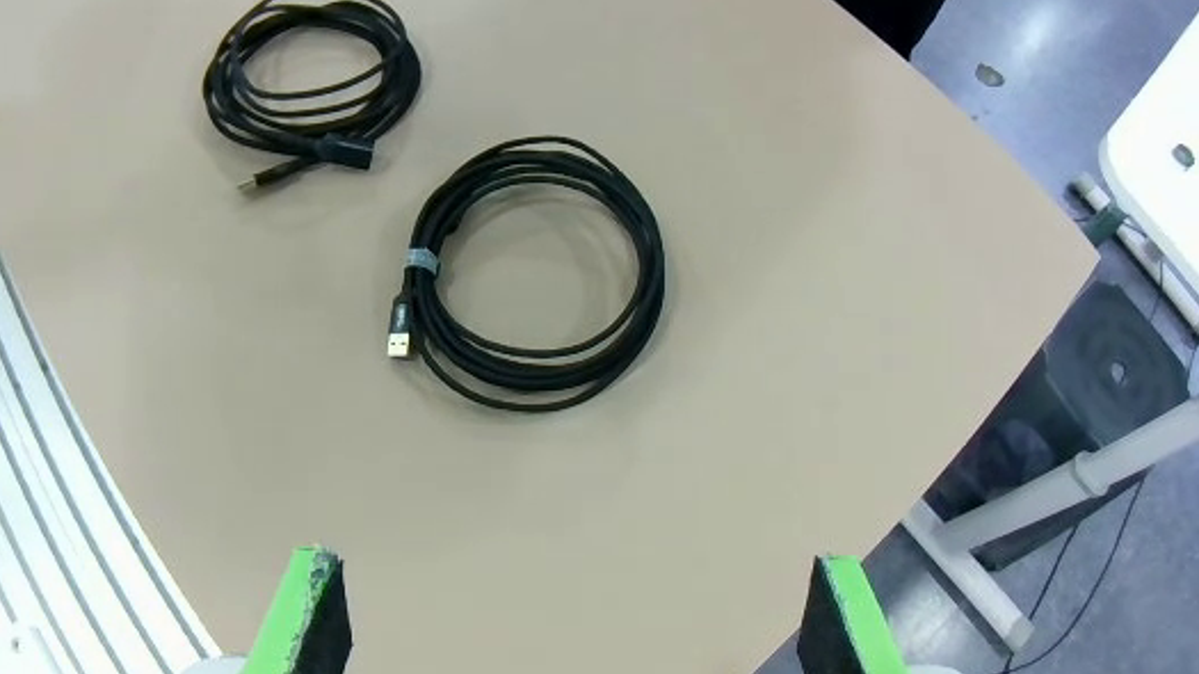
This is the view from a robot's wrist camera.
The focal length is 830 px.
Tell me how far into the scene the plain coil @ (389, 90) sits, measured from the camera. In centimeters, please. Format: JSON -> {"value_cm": 50.5}
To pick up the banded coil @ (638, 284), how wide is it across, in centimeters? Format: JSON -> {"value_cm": 14.2}
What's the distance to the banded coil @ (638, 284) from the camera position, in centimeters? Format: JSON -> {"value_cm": 44.8}
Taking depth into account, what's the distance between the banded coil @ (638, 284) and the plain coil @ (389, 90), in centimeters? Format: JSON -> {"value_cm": 20.6}
